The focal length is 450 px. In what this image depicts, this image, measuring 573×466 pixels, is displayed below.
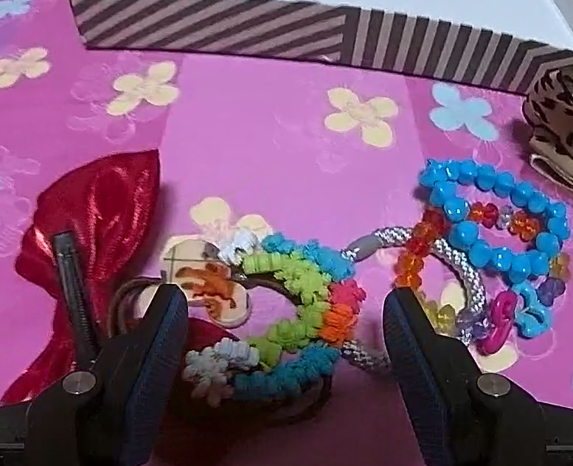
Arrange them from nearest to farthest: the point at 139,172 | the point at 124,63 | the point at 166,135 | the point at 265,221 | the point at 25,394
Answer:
the point at 25,394
the point at 139,172
the point at 265,221
the point at 166,135
the point at 124,63

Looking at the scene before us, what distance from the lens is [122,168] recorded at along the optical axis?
149 millimetres

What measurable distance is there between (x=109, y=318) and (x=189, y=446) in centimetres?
4.7

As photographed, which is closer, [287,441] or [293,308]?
[287,441]

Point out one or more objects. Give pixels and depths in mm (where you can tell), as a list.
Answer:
- multicoloured hair tie (289, 334)
- red bow (97, 209): 143 mm
- blue bead bracelet (497, 216)
- striped shallow box (214, 24): 206 mm

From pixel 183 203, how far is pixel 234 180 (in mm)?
23

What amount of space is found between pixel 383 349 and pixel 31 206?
151mm

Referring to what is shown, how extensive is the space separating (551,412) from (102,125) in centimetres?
20.4

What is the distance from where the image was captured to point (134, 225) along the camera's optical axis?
0.478 ft

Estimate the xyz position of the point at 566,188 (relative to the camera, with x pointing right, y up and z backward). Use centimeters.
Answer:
(13.3, 1.8, -18.6)

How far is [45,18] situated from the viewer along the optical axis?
249mm

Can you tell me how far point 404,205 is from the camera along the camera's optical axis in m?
0.179

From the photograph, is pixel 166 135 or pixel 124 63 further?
pixel 124 63

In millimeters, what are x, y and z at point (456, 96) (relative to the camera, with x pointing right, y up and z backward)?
(88, 69, -217)

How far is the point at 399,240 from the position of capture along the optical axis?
165mm

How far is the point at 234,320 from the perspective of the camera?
0.480ft

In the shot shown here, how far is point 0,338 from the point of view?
0.461 feet

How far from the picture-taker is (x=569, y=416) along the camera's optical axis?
73 millimetres
